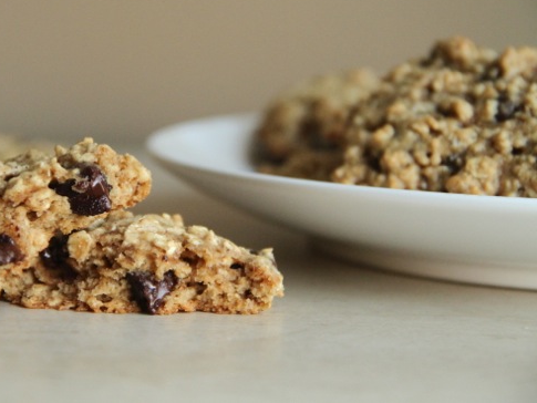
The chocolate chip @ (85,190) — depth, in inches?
Around 11.7 inches.
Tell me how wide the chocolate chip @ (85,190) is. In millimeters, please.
Around 14 millimeters.
